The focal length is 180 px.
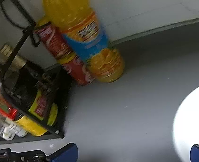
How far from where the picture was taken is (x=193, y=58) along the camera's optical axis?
339mm

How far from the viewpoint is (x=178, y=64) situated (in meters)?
0.350

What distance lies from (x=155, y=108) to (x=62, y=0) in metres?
0.262

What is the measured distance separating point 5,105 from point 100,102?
0.221m

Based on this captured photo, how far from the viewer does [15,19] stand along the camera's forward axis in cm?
39.3

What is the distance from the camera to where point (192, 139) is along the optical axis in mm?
229

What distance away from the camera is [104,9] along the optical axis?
374 millimetres

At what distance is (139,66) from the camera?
406mm

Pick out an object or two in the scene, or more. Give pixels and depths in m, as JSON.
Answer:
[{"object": "orange juice bottle", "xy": [79, 25], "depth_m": 0.311}]

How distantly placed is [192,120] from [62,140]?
285 mm

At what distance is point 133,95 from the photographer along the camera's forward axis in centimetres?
36.2

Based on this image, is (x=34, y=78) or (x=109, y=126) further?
(x=34, y=78)

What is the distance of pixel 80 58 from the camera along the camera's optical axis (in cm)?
37.9

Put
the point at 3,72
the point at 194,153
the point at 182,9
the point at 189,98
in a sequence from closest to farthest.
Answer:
the point at 194,153 < the point at 189,98 < the point at 3,72 < the point at 182,9

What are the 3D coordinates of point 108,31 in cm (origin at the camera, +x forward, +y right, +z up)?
(42.0, 2.0, 12.1)

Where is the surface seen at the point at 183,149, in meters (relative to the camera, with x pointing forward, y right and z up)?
(0.215, 0.118, -0.098)

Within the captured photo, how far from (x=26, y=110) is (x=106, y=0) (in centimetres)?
28.0

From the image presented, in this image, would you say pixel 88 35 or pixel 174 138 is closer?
pixel 174 138
